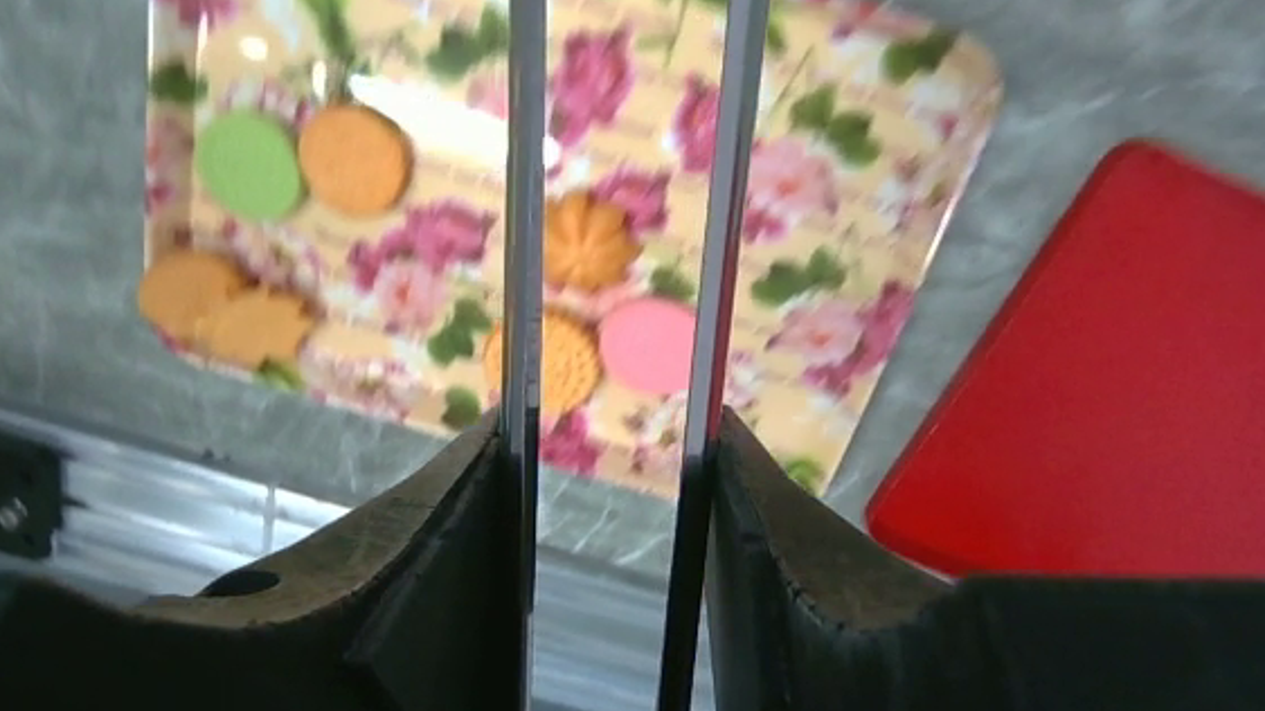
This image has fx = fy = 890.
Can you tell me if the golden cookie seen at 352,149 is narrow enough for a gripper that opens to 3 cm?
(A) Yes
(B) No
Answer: (B)
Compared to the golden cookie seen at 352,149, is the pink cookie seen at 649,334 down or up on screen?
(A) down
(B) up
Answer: (A)
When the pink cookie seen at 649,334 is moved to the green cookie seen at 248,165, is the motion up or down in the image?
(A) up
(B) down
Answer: (A)
